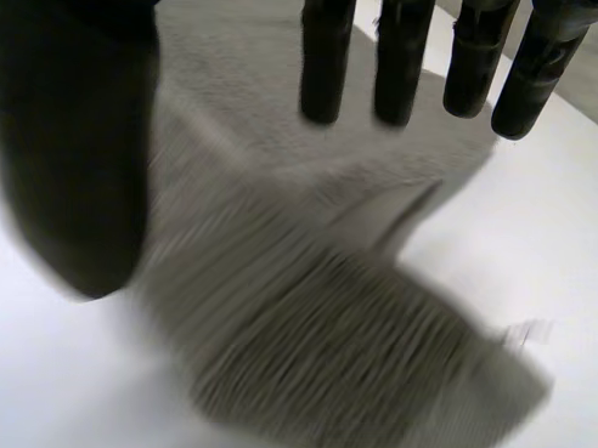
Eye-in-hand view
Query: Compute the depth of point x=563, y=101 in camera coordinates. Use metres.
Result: 0.603 metres
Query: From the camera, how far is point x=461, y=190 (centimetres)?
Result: 42.3 centimetres
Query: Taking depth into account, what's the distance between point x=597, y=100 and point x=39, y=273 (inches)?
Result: 25.2 inches
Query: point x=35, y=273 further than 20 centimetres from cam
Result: yep
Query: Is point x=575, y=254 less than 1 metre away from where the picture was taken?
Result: yep
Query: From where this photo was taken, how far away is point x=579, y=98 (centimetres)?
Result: 60.6 centimetres
